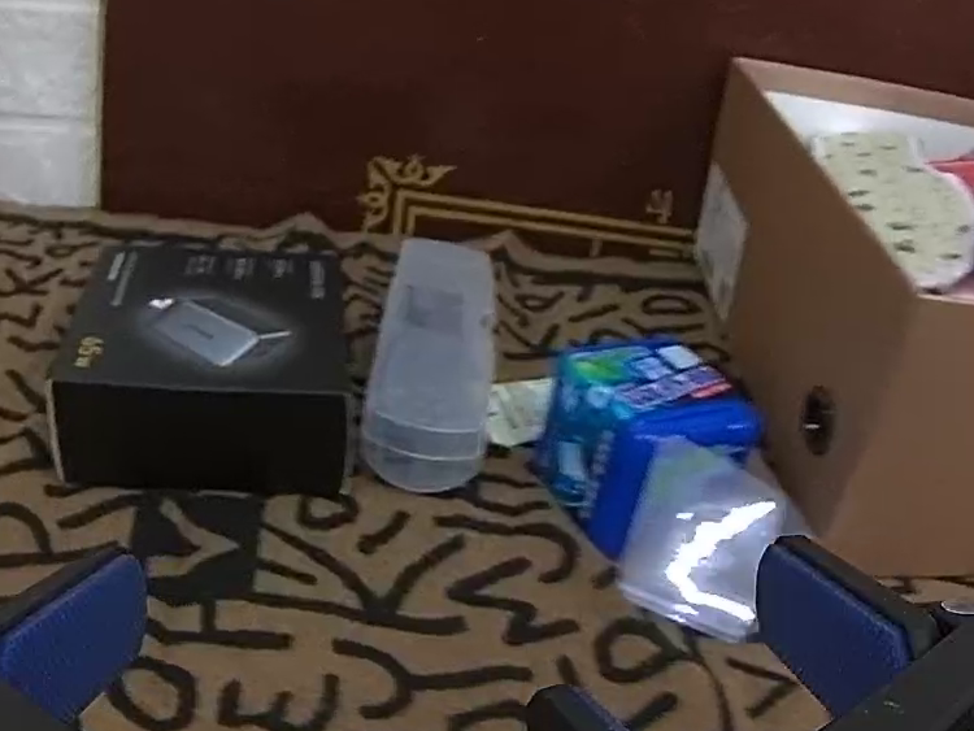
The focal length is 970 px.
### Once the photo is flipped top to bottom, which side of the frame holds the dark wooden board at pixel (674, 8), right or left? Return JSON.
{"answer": "right"}

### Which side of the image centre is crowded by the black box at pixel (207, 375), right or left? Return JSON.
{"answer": "left"}

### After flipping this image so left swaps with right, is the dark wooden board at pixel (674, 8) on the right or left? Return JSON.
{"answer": "left"}

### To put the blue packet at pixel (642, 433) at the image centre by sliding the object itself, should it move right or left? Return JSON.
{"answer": "left"}

